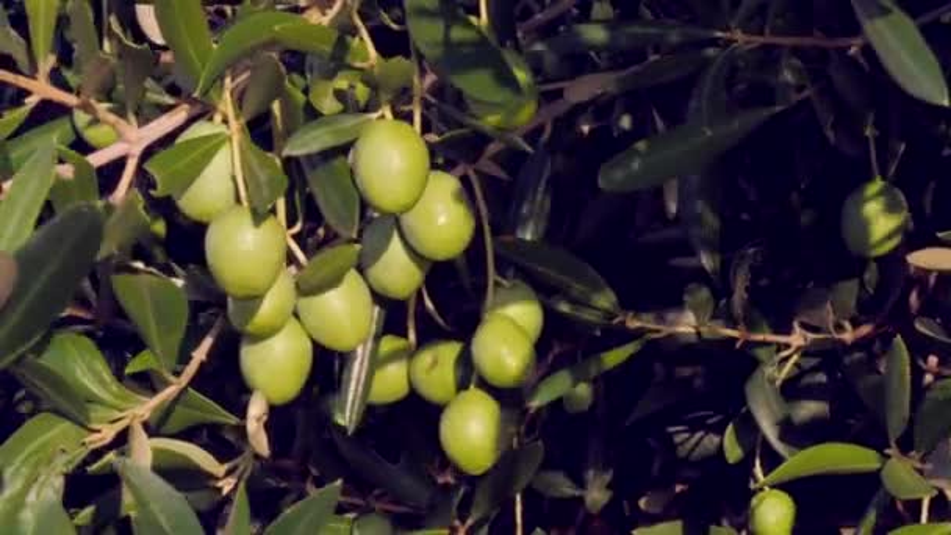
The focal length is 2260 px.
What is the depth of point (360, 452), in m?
0.596
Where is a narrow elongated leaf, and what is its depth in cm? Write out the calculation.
Position in the image: (678, 152)
Edges: (598, 183), (778, 110)
Size in the image = sqrt((778 - 598)**2 + (183 - 110)**2) = 194 px
Actual size ~ 4.5 cm
Distance from the camera = focal length * actual size / size in the image = 2260 * 4.5 / 194 = 52.4 cm
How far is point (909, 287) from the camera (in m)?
0.563
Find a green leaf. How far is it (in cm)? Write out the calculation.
Position in the image: (620, 36)
Edges: (529, 47), (715, 30)
Size in the image = sqrt((715 - 529)**2 + (47 - 30)**2) = 187 px
Actual size ~ 4.4 cm
Distance from the camera = focal length * actual size / size in the image = 2260 * 4.4 / 187 = 53.2 cm
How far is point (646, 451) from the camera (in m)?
0.629
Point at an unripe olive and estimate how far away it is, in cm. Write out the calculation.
Position in the image: (208, 179)
Edges: (205, 222), (213, 122)
Size in the image = sqrt((213 - 205)**2 + (222 - 122)**2) = 100 px
Actual size ~ 2.3 cm
Distance from the camera = focal length * actual size / size in the image = 2260 * 2.3 / 100 = 52.0 cm
